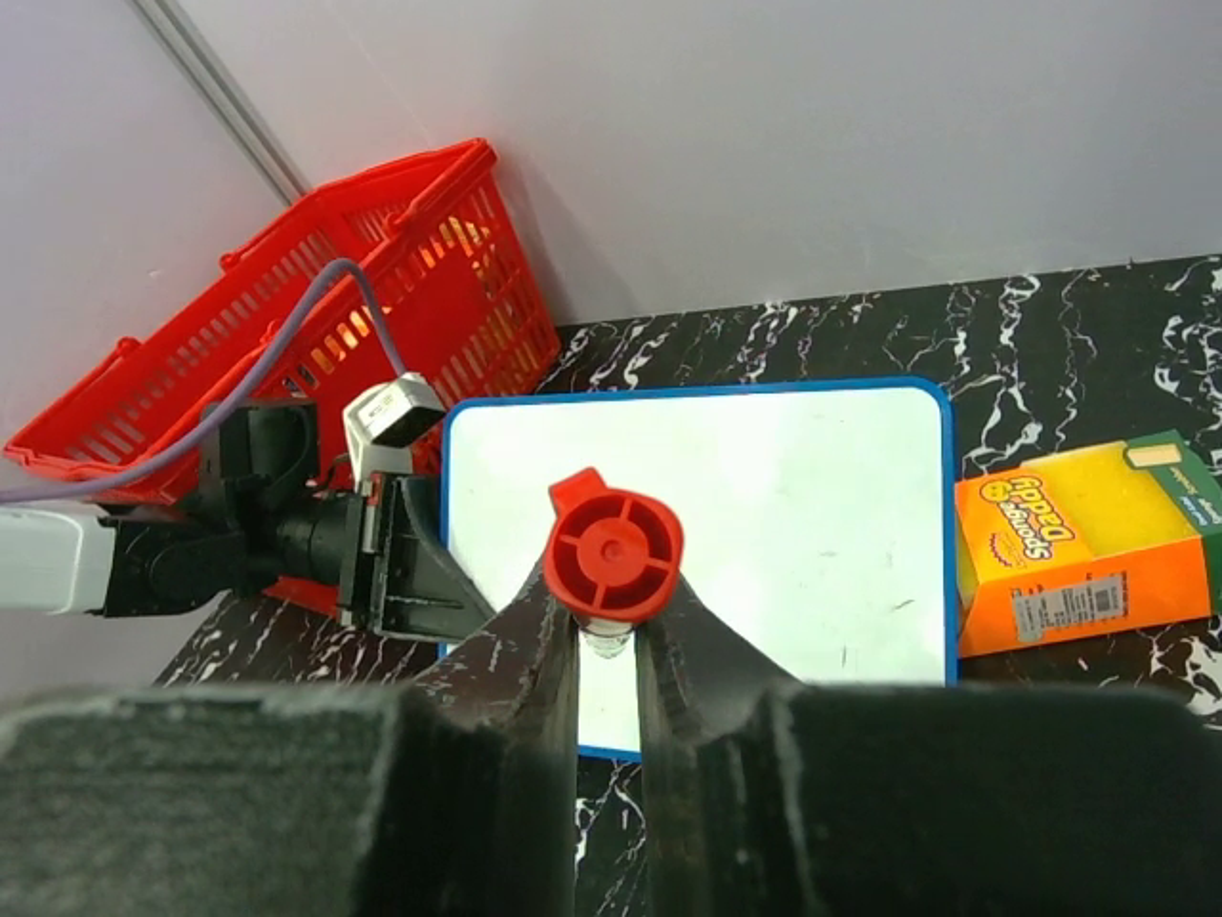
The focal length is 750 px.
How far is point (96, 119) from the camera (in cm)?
72.9
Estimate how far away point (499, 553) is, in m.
0.459
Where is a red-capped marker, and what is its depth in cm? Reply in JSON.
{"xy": [611, 551], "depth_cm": 10.3}
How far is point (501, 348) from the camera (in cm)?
76.6
